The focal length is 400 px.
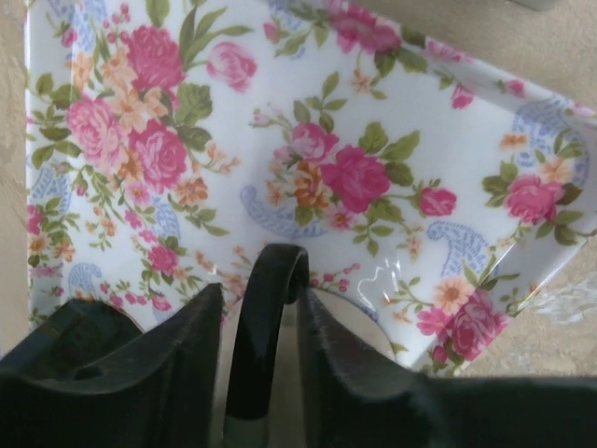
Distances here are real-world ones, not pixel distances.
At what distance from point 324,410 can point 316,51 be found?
0.113m

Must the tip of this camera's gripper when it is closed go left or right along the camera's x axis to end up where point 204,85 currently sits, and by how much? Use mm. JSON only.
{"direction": "left", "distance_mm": 22}

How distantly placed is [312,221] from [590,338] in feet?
0.389

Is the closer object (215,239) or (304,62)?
(304,62)

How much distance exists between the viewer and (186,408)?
0.305 feet

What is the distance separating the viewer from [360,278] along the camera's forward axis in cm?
17.5

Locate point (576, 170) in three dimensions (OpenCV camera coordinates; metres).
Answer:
(0.090, -0.017, 0.132)

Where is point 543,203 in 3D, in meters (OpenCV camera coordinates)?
(0.084, -0.007, 0.141)

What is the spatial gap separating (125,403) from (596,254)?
159 mm

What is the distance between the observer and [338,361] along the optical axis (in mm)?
79

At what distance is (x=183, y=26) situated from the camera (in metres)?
0.148

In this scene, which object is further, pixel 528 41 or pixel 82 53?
pixel 82 53

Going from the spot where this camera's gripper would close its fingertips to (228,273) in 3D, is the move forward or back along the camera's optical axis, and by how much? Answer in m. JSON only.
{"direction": "forward", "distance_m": 0.047}

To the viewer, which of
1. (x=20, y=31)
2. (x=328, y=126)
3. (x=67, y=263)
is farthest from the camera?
(x=67, y=263)

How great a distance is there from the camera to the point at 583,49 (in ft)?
0.395

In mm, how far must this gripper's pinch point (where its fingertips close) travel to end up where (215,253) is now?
52

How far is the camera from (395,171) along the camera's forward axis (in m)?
0.150

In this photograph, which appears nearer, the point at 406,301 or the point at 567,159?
the point at 567,159

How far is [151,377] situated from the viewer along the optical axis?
0.069 m

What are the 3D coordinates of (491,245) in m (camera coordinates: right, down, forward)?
(0.072, 0.008, 0.152)

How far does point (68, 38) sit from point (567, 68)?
0.601 feet

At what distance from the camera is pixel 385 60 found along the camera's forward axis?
0.134 metres

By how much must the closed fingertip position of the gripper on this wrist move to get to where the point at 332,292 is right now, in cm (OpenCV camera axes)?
(3.0, 0.5, 3.5)

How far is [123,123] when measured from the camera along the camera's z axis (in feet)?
0.571

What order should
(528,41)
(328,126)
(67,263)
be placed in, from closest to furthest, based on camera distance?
(528,41)
(328,126)
(67,263)

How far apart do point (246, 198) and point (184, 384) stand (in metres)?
0.095

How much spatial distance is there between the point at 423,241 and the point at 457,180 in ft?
0.089
